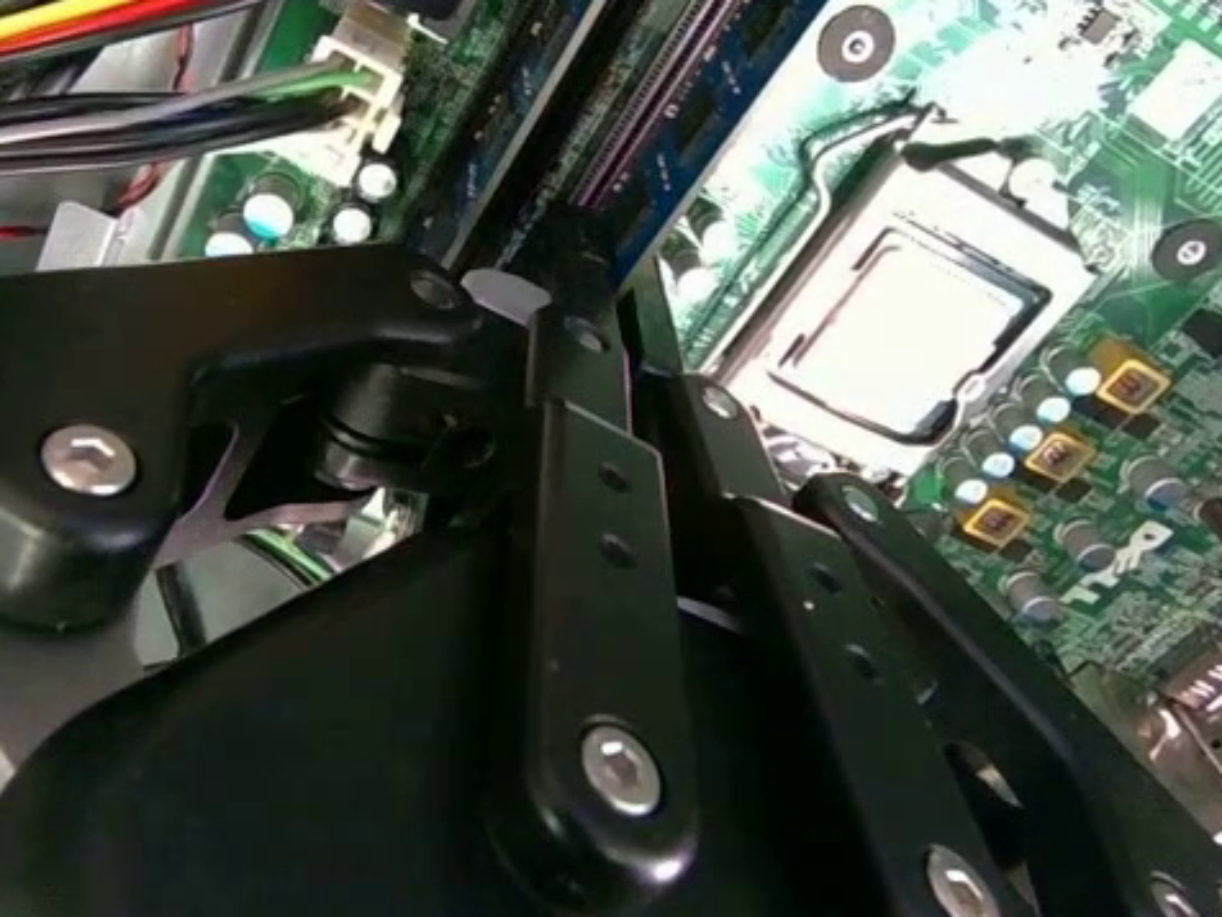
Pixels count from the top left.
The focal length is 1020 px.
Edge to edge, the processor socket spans 5 centimeters.
